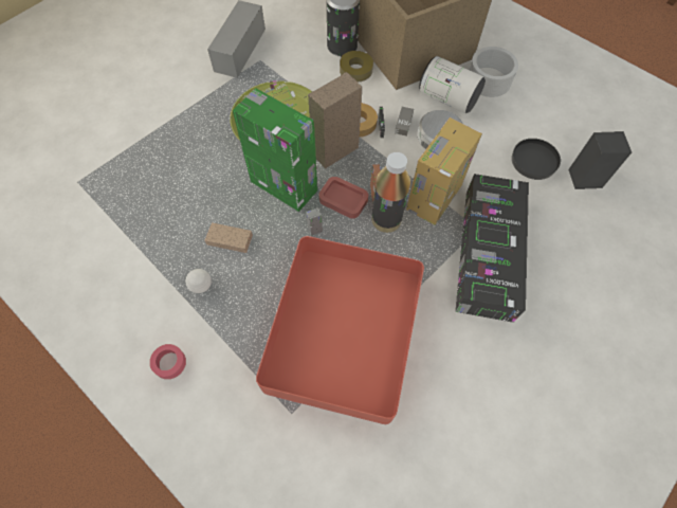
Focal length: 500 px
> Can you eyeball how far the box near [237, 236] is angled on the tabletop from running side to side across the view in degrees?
About 13 deg.
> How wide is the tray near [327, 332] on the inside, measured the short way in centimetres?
About 20.1 cm.
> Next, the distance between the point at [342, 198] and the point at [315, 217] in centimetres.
About 9.5 cm.
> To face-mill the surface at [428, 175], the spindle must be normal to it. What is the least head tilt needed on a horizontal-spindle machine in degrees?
About 0 deg.
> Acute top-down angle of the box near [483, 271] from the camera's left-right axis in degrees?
About 79 deg.
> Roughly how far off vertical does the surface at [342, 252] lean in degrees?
About 0 deg.
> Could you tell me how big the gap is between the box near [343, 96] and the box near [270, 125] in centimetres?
About 4.8 cm.
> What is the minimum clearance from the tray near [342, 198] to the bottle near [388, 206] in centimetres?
About 1.9 cm.
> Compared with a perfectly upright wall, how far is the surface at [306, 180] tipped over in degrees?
About 0 deg.
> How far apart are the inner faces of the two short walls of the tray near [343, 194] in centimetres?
About 6.5 cm.
